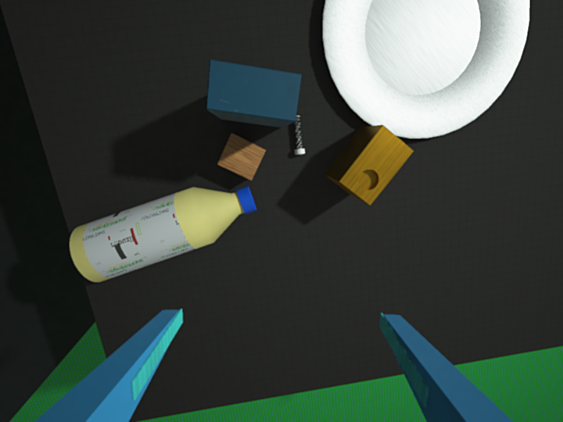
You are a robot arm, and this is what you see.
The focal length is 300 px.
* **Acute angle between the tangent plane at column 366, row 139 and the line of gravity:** 1°
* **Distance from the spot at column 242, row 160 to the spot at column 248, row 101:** 11.1 cm
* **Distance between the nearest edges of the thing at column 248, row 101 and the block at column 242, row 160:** 1.5 cm
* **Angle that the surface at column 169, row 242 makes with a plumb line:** 72°
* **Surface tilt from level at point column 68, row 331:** 90°
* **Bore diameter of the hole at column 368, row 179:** 2.3 cm
